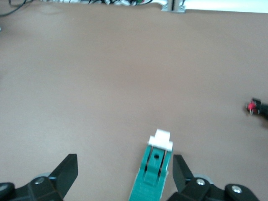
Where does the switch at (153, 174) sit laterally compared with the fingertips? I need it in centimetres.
3.8 right
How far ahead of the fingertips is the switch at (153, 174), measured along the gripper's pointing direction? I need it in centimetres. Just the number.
8.0
